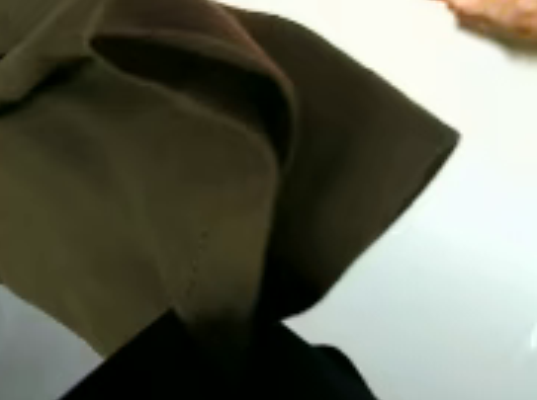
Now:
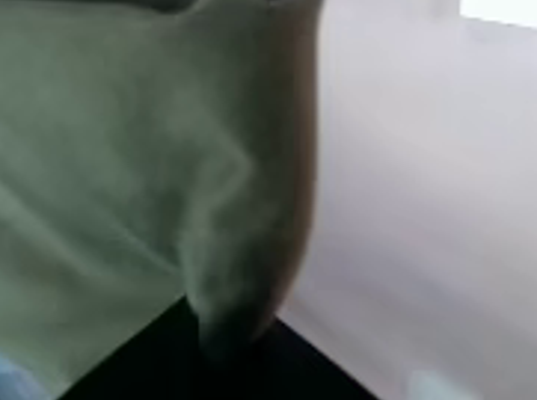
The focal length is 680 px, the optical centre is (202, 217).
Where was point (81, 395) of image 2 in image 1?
on the gripper
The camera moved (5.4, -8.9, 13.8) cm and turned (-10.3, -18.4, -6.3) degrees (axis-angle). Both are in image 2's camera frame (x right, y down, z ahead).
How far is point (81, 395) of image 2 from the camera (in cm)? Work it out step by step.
In image 1: it moves with the camera, so can't triangulate
Depth by eye ≈ 10.8 cm
